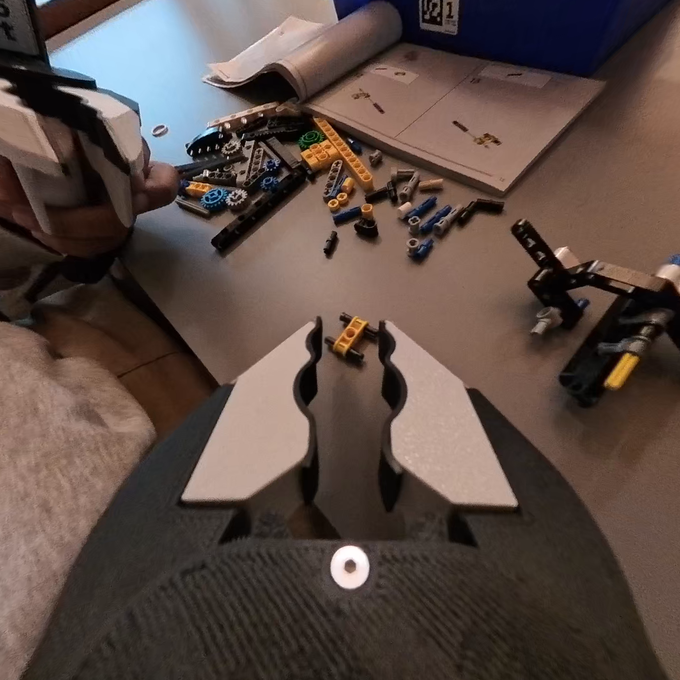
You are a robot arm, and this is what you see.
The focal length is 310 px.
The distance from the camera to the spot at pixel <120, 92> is 15.5 inches.
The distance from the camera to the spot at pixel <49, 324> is 10.4 inches.
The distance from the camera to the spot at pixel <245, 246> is 8.9 inches.
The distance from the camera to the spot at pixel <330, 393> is 6.3 inches.
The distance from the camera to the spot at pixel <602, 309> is 5.9 inches.
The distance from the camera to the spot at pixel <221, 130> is 11.0 inches.
